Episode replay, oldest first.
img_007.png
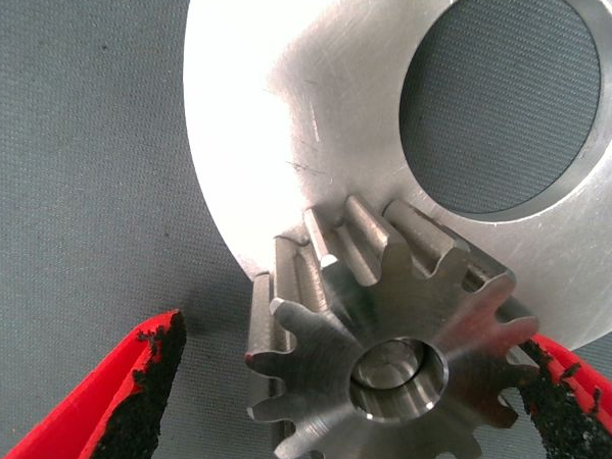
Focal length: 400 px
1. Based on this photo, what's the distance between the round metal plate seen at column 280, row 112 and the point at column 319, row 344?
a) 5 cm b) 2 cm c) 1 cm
a) 5 cm
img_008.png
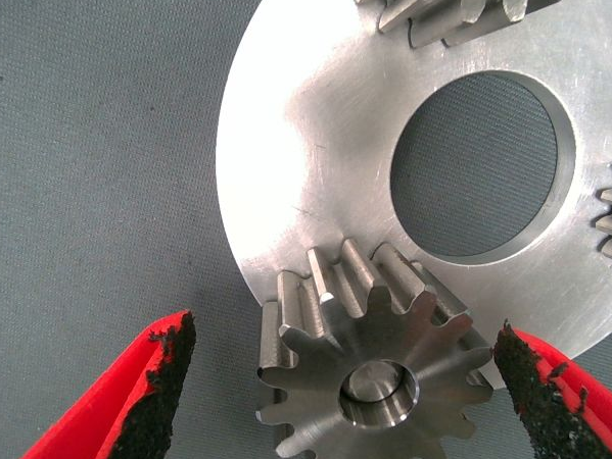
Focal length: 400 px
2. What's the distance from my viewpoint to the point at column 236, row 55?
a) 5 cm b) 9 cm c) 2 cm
b) 9 cm
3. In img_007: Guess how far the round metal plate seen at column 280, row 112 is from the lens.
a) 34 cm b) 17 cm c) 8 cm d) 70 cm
c) 8 cm
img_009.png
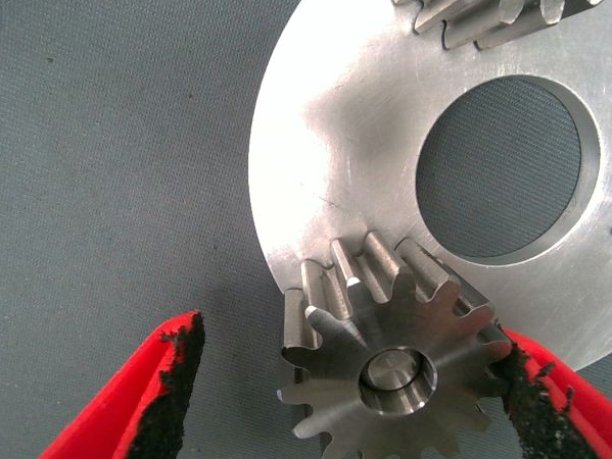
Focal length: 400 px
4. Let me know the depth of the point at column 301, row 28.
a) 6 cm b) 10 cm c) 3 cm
b) 10 cm
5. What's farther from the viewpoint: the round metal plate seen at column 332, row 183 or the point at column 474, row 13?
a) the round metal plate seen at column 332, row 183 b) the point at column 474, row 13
a) the round metal plate seen at column 332, row 183
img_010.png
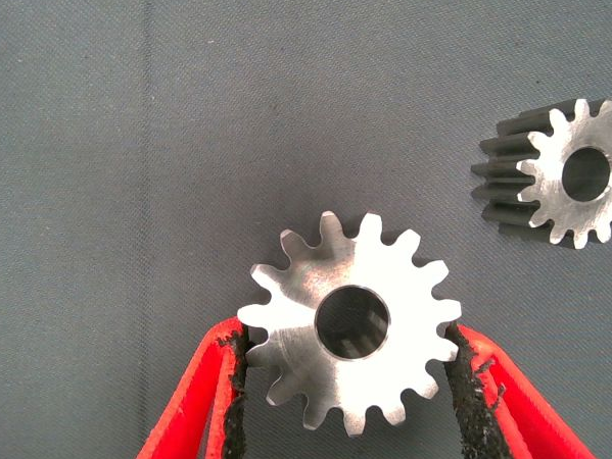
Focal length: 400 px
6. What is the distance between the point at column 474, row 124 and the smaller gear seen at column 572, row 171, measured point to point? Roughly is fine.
3 cm
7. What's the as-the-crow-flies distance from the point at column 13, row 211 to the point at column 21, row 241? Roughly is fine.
1 cm
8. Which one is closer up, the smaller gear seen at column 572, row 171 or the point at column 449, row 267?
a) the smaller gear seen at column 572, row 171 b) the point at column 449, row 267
a) the smaller gear seen at column 572, row 171
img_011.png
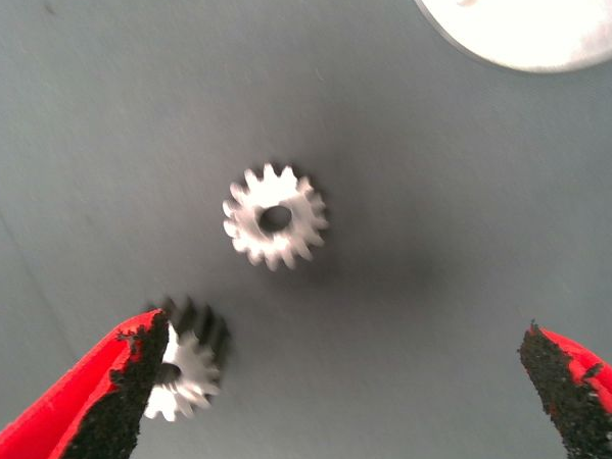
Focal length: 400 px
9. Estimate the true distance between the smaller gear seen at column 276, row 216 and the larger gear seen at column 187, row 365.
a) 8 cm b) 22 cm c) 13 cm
a) 8 cm
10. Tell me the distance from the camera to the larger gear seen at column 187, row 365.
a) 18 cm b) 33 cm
a) 18 cm
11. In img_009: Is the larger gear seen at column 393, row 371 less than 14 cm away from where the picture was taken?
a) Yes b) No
a) Yes
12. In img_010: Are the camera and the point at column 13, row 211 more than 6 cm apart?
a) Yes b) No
a) Yes
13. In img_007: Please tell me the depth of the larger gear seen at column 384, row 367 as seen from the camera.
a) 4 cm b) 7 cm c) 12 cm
b) 7 cm
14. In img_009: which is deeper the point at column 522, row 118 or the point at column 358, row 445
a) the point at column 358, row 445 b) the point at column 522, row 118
b) the point at column 522, row 118
